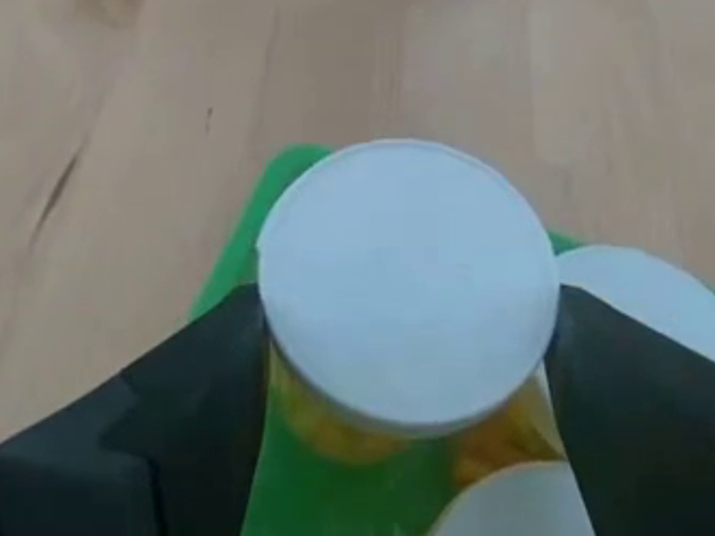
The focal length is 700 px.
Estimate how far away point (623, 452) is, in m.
0.080
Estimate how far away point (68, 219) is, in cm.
20.2
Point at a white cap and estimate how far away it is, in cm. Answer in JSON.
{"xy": [409, 292], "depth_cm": 10.3}
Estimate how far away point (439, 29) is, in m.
0.258
